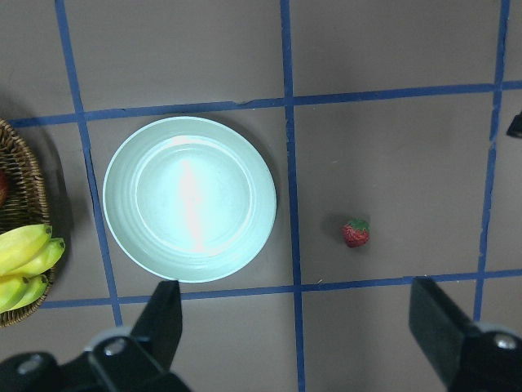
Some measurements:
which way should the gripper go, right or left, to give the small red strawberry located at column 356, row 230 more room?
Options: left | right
left
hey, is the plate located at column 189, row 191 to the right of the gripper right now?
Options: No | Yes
No
